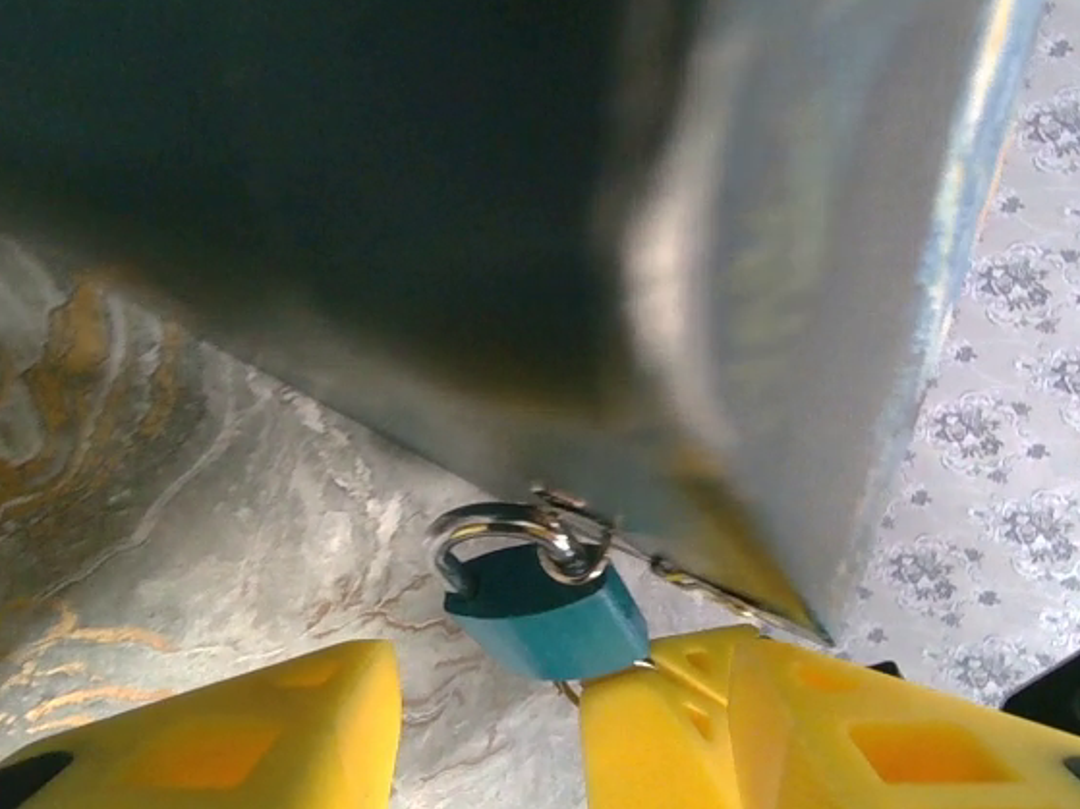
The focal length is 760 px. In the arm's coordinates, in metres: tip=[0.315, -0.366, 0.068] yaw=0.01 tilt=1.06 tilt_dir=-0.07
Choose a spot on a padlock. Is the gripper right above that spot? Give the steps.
Padlock: at (543, 609)
Where the gripper would land: (275, 549)
Error right in the picture ≈ 0.013 m
Error up in the picture ≈ -0.004 m
Picture right, in the arm's axes = (cos(yaw), sin(yaw)) = (cos(0.01), sin(0.01)) = (1.000, 0.010)
Picture up, in the arm's axes = (-sin(yaw), cos(yaw)) = (-0.010, 1.000)
Move = error right × picture right + error up × picture up = 0.013 × (1.000, 0.010) + (-0.004) × (-0.010, 1.000) = (0.013, -0.004) m
Goal = tip + move = (0.315, -0.366) + (0.013, -0.004) = (0.328, -0.370) m
Distance to move = √(0.013² + (-0.004)²) = 0.014 m
Lined up (within 0.02 m)? 0.014 < 0.02, so yes
